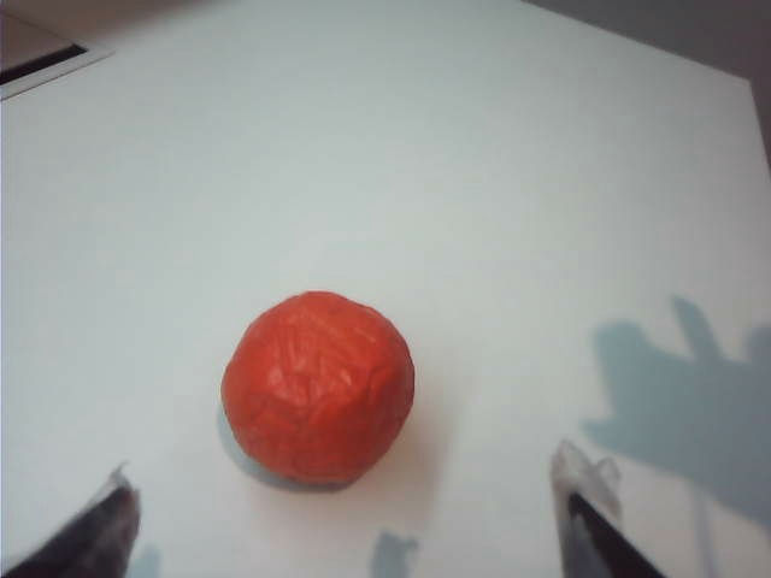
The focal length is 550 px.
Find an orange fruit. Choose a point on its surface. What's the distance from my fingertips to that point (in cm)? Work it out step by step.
Where the fingertips would meet: pixel (342, 509), depth ≈ 9.5 cm
Orange fruit: pixel (319, 378), depth ≈ 18.2 cm
Ahead = object depth - fingertip depth = 18.2 - 9.5 = 8.7 cm
Right of the fingertips ≈ -1.6 cm
Down from the fingertips ≈ -0.8 cm
Distance = sqrt(ahead^2 + right^2 + down^2) = sqrt(8.7^2 + (-1.6)^2 + (-0.8)^2) = 8.9 cm
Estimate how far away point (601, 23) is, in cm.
70.9
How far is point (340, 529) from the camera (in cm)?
21.4
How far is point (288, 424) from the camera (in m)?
0.181
